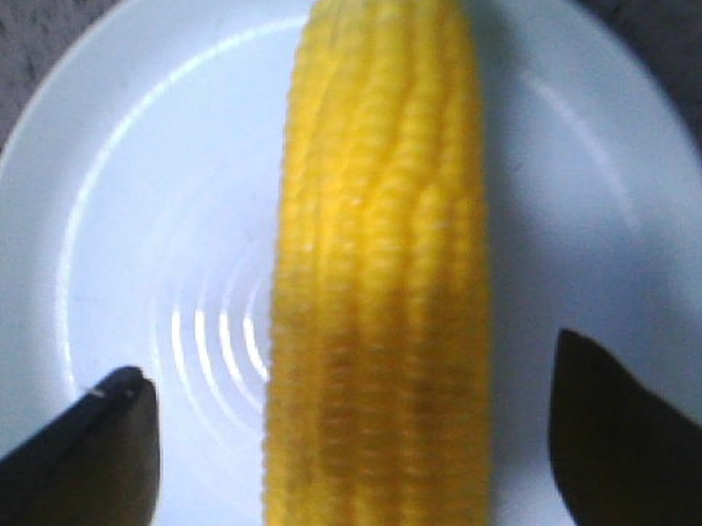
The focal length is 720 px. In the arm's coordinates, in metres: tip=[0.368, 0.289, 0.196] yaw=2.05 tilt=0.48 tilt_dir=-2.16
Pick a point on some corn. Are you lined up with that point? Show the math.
Corn: pixel (376, 432)
Where the gripper would land: (383, 396)
Offset right in the image ≈ -0.002 m
Offset up in the image ≈ -0.007 m
Image right, in the arm's axes = (cos(yaw), sin(yaw)) = (cos(2.05), sin(2.05)) = (-0.461, 0.887)
Image up, in the arm's axes = (-sin(yaw), cos(yaw)) = (-0.887, -0.461)
Move = offset right · image right + offset up · image up = -0.002 · (-0.461, 0.887) + (-0.007) · (-0.887, -0.461) = (0.007, 0.001) m
New position = tip + move = (0.368, 0.289) + (0.007, 0.001) = (0.375, 0.290) m
Length of the move = √(0.007² + 0.001²) = 0.007 m
Lined up (within 0.02 m)? 0.007 < 0.02, so yes
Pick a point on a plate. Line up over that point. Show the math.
Plate: pixel (124, 248)
Where the gripper would land: (383, 396)
Offset right in the image ≈ -0.080 m
Offset up in the image ≈ 0.029 m
Image right, in the arm's axes = (cos(yaw), sin(yaw)) = (cos(2.05), sin(2.05)) = (-0.461, 0.887)
Image up, in the arm's axes = (-sin(yaw), cos(yaw)) = (-0.887, -0.461)
Move = offset right · image right + offset up · image up = -0.080 · (-0.461, 0.887) + 0.029 · (-0.887, -0.461) = (0.011, -0.084) m
New position = tip + move = (0.368, 0.289) + (0.011, -0.084) = (0.379, 0.205) m
Length of the move = √(0.011² + (-0.084)²) = 0.085 m
Lined up before the move (within 0.02 m)? 0.085 ≥ 0.02, so no
